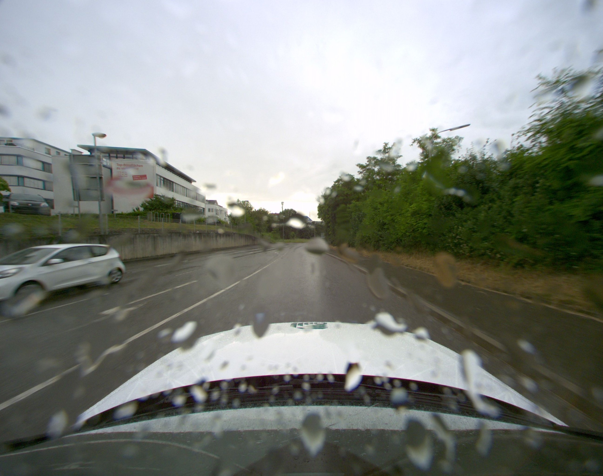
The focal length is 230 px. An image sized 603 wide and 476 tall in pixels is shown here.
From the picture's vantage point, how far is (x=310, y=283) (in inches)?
298

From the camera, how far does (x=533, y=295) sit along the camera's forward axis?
4898mm

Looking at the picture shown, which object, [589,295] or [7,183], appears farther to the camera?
[7,183]

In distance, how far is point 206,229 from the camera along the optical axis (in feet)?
88.0

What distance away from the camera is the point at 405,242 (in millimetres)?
12764

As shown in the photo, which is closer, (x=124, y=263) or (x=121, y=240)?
(x=124, y=263)

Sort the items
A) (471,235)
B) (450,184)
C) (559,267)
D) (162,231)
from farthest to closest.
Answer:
(162,231), (450,184), (471,235), (559,267)

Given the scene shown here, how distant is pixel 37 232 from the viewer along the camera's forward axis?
11050 mm

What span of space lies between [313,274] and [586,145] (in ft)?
26.2

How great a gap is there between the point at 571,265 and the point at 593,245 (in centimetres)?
61

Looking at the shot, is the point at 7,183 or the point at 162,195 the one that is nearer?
the point at 7,183

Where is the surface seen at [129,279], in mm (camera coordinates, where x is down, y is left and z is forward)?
(1673, 6923, 8885)

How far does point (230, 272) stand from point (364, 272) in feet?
19.8

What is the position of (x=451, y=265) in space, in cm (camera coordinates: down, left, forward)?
(106, -543, 839)

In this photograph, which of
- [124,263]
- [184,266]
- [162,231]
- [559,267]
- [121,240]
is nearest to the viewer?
[559,267]

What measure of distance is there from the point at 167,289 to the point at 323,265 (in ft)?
25.1

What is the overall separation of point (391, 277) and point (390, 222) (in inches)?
311

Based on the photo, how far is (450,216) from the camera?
29.7 ft

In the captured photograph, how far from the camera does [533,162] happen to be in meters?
5.52

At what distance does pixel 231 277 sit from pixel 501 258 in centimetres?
904

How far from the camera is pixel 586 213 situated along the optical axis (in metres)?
4.52

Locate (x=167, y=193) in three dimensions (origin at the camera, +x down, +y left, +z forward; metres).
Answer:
(-7.75, 25.01, 40.70)

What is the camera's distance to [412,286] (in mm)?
6269
